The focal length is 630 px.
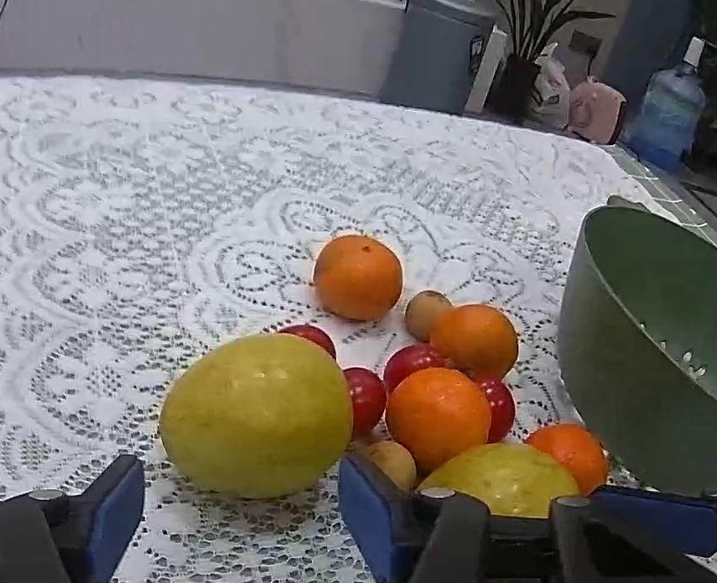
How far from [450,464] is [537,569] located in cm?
12.2

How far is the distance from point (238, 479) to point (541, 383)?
202 mm

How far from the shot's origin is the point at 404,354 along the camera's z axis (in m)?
0.297

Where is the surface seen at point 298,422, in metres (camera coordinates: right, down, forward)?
(-0.020, 0.044, 0.207)

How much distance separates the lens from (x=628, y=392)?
27.7 cm

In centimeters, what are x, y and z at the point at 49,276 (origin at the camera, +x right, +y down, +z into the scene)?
(-15.9, -0.9, 29.6)

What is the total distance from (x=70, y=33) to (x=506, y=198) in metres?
1.410

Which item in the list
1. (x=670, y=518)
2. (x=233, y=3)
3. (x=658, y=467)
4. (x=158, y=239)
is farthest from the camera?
(x=233, y=3)

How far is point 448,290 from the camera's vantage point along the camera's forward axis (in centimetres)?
39.6

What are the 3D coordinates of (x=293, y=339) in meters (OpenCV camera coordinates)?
(-0.024, 0.017, 0.228)

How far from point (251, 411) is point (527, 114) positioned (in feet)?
7.331

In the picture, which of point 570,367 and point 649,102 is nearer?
point 570,367

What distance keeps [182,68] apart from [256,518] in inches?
64.97

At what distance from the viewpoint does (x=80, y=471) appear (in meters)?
0.218

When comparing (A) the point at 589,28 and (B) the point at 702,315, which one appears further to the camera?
(A) the point at 589,28

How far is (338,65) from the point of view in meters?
1.818

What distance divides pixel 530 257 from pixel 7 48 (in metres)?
1.538

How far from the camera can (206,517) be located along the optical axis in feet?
0.729

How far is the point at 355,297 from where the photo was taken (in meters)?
0.323

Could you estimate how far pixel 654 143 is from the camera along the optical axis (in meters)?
2.422

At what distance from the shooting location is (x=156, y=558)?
7.85 inches

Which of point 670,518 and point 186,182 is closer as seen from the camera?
point 670,518

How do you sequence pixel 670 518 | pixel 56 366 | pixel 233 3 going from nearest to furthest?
pixel 670 518, pixel 56 366, pixel 233 3
